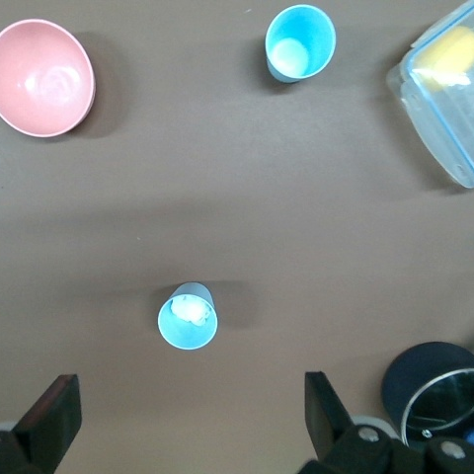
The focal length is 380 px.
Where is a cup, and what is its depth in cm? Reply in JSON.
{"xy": [189, 323], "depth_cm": 54.6}
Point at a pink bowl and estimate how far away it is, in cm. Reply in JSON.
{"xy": [39, 81], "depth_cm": 49.5}
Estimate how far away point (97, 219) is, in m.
0.544
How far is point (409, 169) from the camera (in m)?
0.517
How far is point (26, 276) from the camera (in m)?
0.565
